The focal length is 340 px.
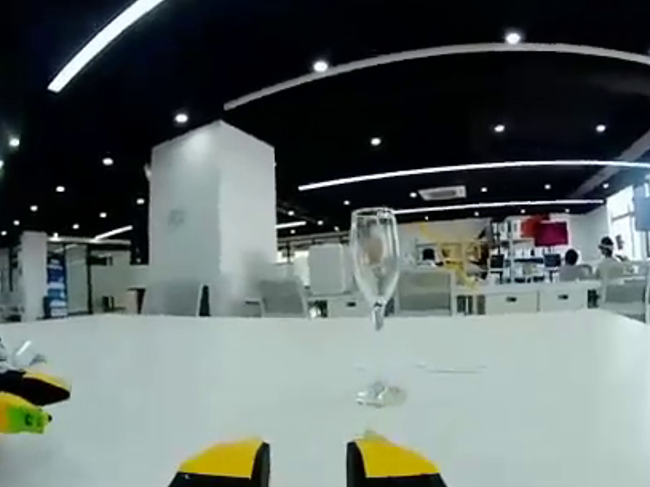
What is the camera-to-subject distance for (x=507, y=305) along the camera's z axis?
1966 mm

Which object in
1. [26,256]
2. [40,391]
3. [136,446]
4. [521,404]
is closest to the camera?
[40,391]

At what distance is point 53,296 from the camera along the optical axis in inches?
172.46

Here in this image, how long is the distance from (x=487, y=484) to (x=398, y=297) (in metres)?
2.080

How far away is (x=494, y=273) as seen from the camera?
165.16 inches

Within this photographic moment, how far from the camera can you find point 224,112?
3277mm

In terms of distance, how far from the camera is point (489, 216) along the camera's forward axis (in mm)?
4952

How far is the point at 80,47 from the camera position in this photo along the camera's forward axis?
1622 millimetres

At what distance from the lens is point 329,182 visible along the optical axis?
4.844 meters

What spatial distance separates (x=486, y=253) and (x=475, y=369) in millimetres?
4431

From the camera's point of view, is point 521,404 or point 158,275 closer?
point 521,404

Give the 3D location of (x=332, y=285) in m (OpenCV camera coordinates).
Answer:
(0.059, 0.304, 2.470)

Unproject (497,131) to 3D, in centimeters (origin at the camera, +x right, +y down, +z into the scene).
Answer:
(217.9, -145.5, 373.5)

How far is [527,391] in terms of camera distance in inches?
12.55

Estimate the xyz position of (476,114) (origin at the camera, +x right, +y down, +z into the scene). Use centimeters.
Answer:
(176.3, -153.4, 346.5)

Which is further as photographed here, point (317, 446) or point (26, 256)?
point (26, 256)

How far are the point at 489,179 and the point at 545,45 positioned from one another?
3.090 meters

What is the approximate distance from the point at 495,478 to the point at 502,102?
12.920 feet

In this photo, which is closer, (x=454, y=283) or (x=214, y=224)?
(x=454, y=283)

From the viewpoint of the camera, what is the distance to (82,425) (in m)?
0.249

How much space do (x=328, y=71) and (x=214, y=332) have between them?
256.7 cm

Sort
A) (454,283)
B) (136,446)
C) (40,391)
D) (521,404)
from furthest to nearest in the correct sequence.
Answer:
(454,283), (521,404), (136,446), (40,391)

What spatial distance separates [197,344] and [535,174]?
5.476 metres
